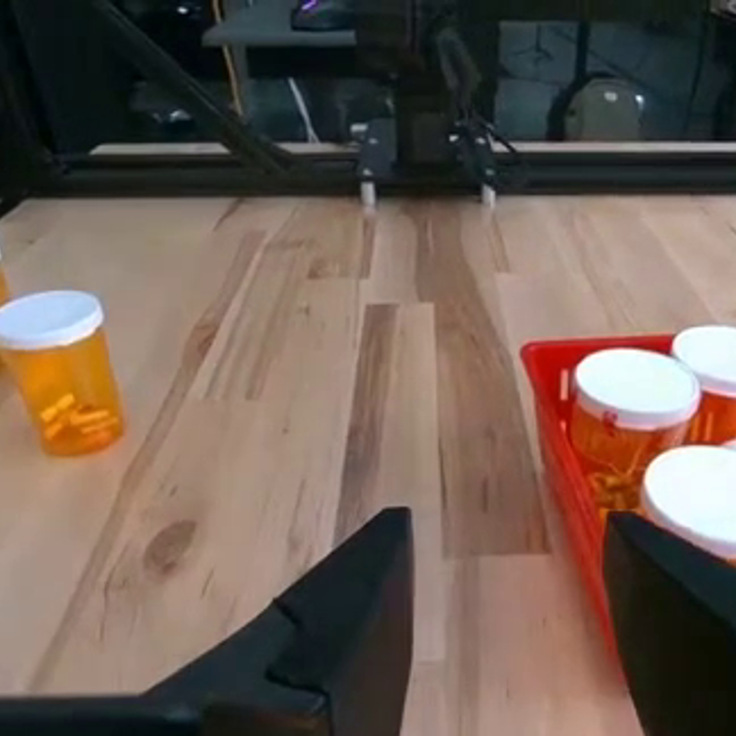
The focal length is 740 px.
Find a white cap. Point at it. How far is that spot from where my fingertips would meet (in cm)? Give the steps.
Where the fingertips would meet: pixel (521, 538), depth ≈ 10.9 cm
White cap: pixel (634, 385), depth ≈ 27.1 cm
Forward = object depth - fingertip depth = 27.1 - 10.9 = 16.2 cm
Right of the fingertips ≈ 5.7 cm
Down from the fingertips ≈ -2.9 cm
Distance = sqrt(forward^2 + right^2 + down^2) = sqrt(16.2^2 + 5.7^2 + (-2.9)^2) = 17.4 cm
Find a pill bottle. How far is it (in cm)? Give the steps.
Location: (51, 337)
Edge pixels: (41, 293), (73, 456)
Span in the image = sqrt((73 - 41)^2 + (456 - 293)^2) = 166 px
Real span ≈ 7.5 cm
Depth = focal length * real span / span in the image = 740 * 7.5 / 166 = 33.4 cm
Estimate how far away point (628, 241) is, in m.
0.574
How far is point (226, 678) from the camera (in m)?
0.061
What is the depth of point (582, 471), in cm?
27.1
